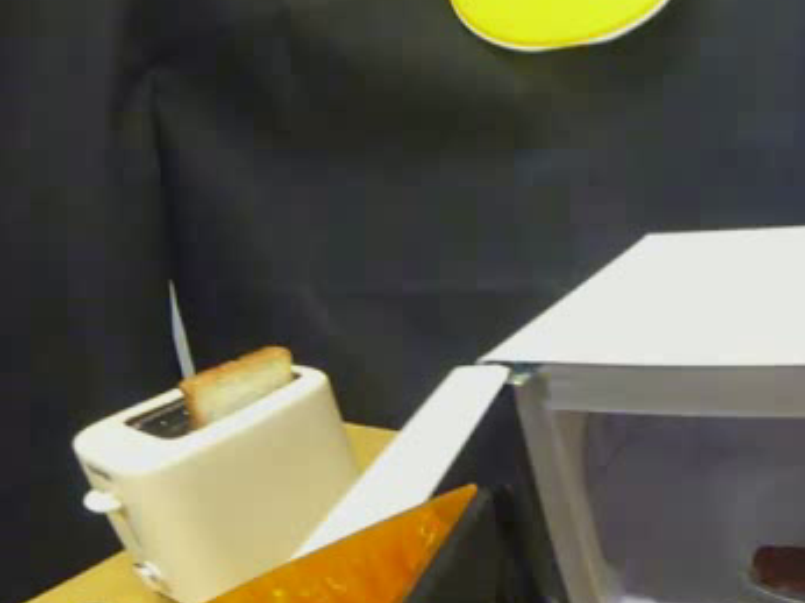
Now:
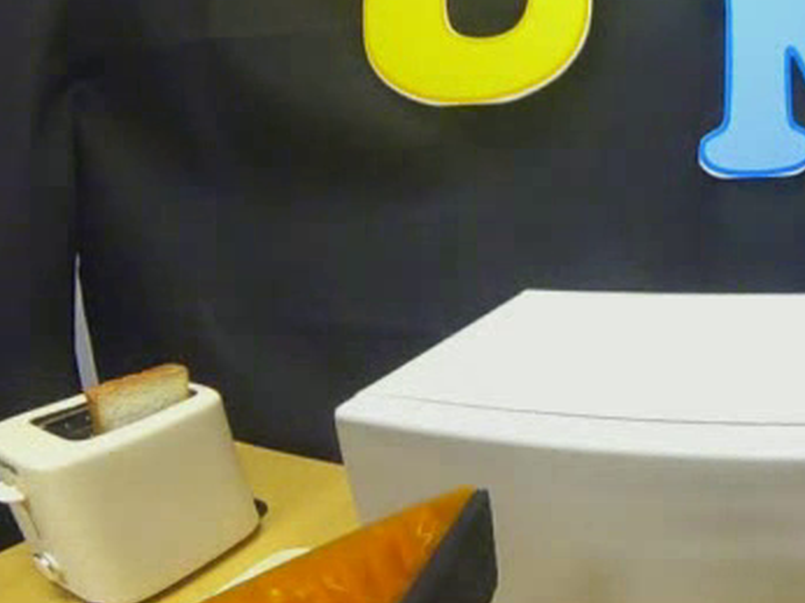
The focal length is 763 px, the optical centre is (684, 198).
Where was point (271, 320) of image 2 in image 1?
[377, 292]
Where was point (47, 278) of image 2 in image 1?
[136, 275]
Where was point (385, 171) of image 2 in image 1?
[482, 126]
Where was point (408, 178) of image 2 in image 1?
[508, 131]
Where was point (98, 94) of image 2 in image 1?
[176, 77]
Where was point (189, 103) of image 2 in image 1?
[272, 75]
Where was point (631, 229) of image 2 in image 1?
[753, 163]
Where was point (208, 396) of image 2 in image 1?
[313, 379]
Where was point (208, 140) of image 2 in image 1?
[295, 111]
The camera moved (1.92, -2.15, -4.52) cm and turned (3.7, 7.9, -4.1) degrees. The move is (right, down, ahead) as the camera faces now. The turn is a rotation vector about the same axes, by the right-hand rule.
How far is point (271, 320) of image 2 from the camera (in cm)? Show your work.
In image 1: (377, 292)
Lens distortion: too large to triangulate
Estimated depth ~ 75.5 cm
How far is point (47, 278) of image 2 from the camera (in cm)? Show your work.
In image 1: (136, 275)
Lens distortion: too large to triangulate
Estimated depth ~ 70.8 cm
